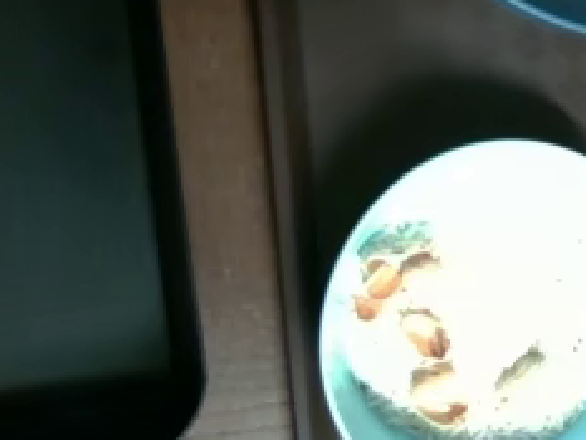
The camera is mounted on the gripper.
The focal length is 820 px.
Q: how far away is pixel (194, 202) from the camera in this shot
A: 10.9 inches.
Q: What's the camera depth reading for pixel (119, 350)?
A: 10.8 inches.
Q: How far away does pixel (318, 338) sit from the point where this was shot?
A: 10.9 inches.
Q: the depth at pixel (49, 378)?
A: 10.7 inches.
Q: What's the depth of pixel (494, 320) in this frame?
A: 10.8 inches.
